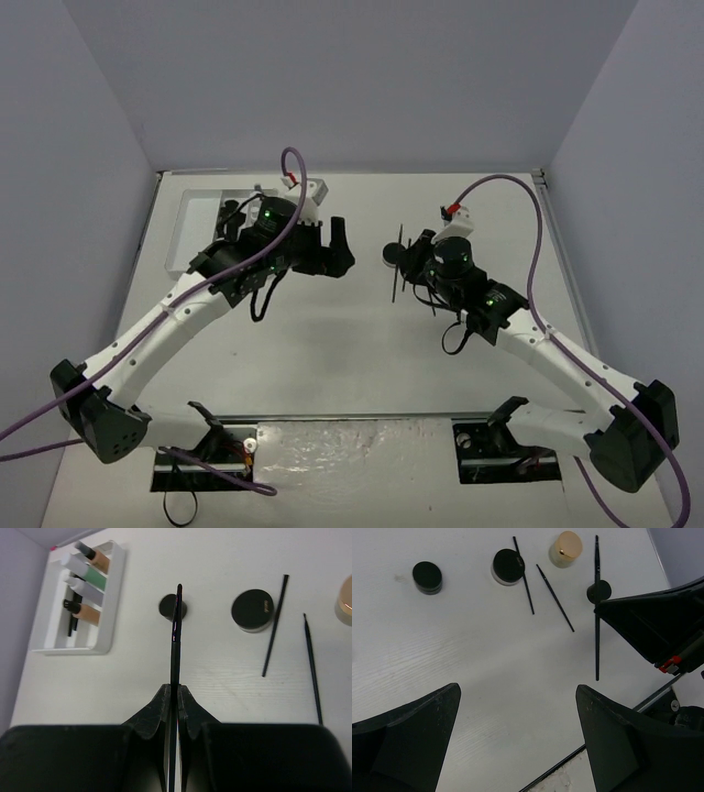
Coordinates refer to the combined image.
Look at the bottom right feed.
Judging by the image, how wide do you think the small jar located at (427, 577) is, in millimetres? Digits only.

43

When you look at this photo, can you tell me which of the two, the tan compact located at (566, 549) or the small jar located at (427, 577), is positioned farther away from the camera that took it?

tan compact

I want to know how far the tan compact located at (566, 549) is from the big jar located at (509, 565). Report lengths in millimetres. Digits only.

122

